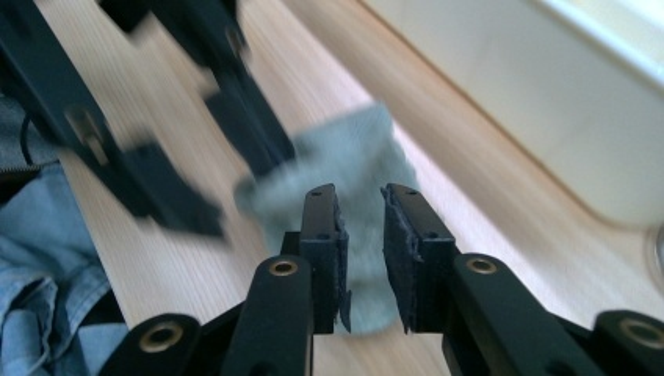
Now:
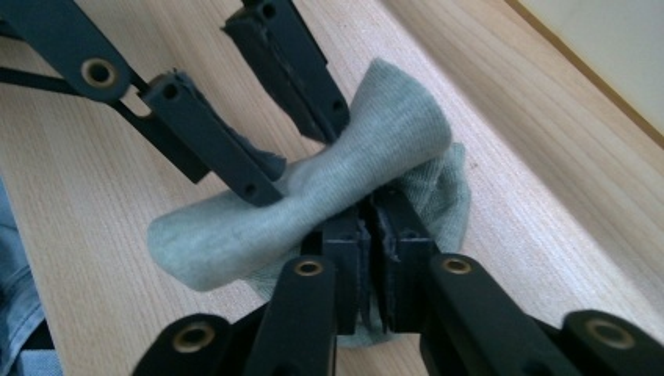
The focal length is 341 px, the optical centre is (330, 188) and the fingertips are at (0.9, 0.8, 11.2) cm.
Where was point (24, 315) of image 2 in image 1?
[79, 301]
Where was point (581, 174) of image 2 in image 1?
[487, 186]
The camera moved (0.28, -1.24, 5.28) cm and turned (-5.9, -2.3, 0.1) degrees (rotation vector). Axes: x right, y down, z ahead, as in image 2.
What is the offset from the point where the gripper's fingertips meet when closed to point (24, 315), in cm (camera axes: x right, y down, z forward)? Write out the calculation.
In image 1: (79, 301)
Lens distortion: small
With the camera's turn undone = (79, 301) rotated by (5.9, 2.3, -0.1) degrees = (106, 261)
Disparity in x = 106 − 24 = 82 px
Pixels from centre = 106 − 330 = -224 px
Depth = (focal length × move right − pixels from centre × move ahead) / disparity = (341 × 0.28 − (-224) × 5.28) / 82 = (95.48 − (-1182.72)) / 82 = 1278.2 / 82 = 15.6 cm
Right of the camera = (x − centre x) × depth / focal length = (24 − 330) × 15.6 / 341 = -14.0 cm
Down from the camera = (y − centre y) × depth / focal length = (315 − 188) × 15.6 / 341 = 5.8 cm
Offset = (right, down, depth) − fingertips = (-14.0, 5.8, 15.6) − (0.9, 0.8, 11.2) = (-14.9, 5.0, 4.4) cm
Would closing now pinch that exact spot? no
